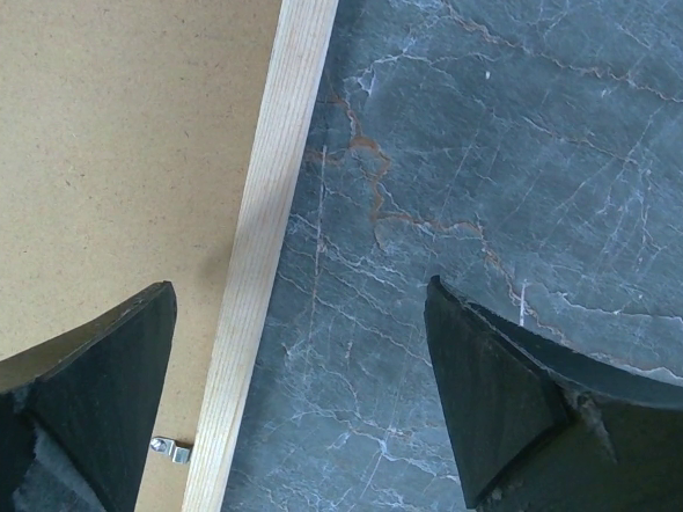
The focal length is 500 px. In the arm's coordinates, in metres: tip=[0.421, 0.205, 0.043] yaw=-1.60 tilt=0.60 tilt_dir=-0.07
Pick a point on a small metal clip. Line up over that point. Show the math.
Small metal clip: at (164, 445)
Going straight down, the gripper lands at: (297, 257)
Error right in the image ≈ -0.052 m
Error up in the image ≈ -0.075 m
Image right, in the arm's axes = (cos(yaw), sin(yaw)) = (cos(-1.60), sin(-1.60)) = (-0.029, -1.000)
Image up, in the arm's axes = (-sin(yaw), cos(yaw)) = (1.000, -0.029)
Move = error right × image right + error up × image up = -0.052 × (-0.029, -1.000) + (-0.075) × (1.000, -0.029) = (-0.073, 0.054) m
Goal = tip + move = (0.421, 0.205) + (-0.073, 0.054) = (0.348, 0.259) m
Length of the move = √((-0.073)² + 0.054²) = 0.091 m
Lined up to begin with (within 0.02 m)? 0.091 ≥ 0.02, so no
